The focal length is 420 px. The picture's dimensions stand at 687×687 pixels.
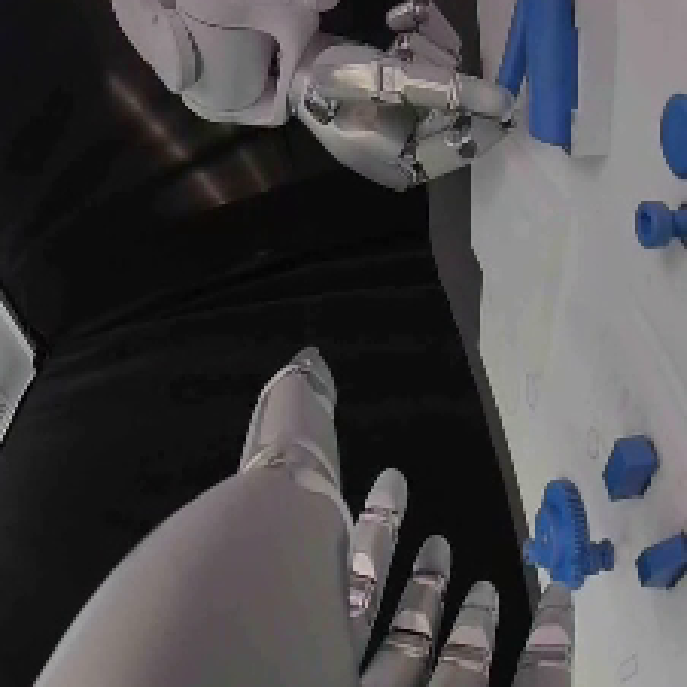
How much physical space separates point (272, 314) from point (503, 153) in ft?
3.241

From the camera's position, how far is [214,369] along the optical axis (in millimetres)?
1144

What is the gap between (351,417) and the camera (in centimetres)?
91.8

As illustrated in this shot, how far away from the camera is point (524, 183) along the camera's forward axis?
0.876 ft

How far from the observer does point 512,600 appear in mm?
616

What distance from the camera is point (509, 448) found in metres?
0.373

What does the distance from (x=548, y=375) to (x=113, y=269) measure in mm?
1455

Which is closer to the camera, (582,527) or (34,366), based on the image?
(582,527)

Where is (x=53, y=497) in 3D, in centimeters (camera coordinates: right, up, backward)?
(-87.4, -34.1, -100.3)

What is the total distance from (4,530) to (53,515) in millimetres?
250

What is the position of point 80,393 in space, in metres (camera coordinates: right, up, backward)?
(-0.937, -0.109, -1.286)

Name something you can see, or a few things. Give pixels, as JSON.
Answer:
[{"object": "small pegs", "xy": [630, 463]}]

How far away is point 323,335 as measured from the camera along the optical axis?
1104 mm

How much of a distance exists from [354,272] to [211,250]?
0.461m

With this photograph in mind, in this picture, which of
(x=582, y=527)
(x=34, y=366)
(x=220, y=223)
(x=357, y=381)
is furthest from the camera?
(x=34, y=366)

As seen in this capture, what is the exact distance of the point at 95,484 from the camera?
0.987 metres

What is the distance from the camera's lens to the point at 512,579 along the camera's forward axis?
63.7 cm

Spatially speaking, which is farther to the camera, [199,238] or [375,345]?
[199,238]
